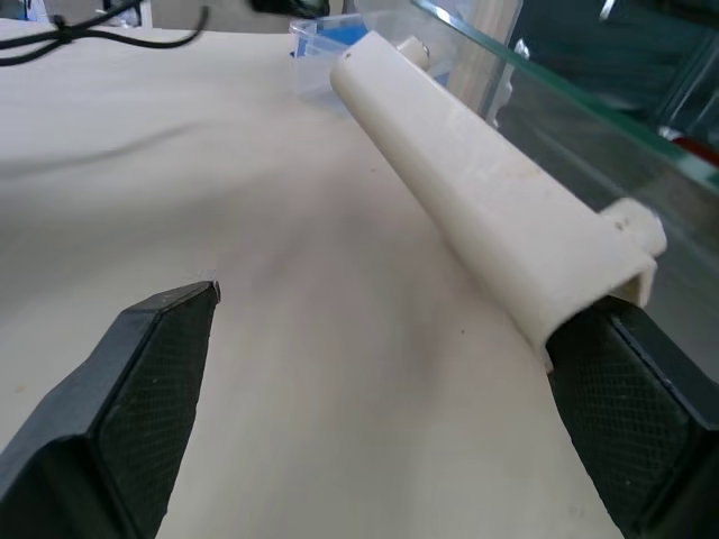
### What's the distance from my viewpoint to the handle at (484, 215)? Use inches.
About 3.6 inches.

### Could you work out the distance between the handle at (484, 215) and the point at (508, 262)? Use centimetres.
About 1.3 centimetres.

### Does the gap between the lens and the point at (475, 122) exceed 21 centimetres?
No.

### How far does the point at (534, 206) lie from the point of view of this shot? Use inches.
About 3.5 inches.

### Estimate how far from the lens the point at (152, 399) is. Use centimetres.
About 6.7 centimetres.

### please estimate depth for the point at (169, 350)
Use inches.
About 2.9 inches.

